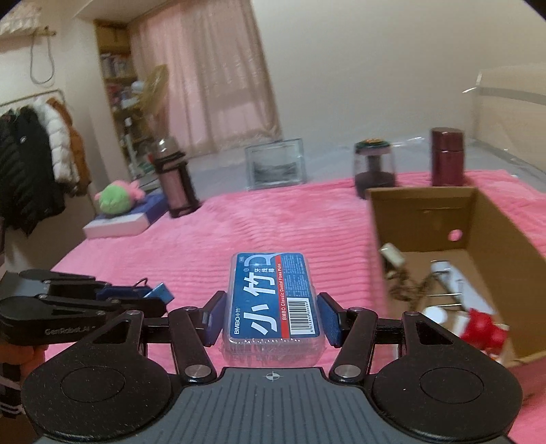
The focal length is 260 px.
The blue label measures 0.043 m across.
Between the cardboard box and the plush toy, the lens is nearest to the cardboard box.
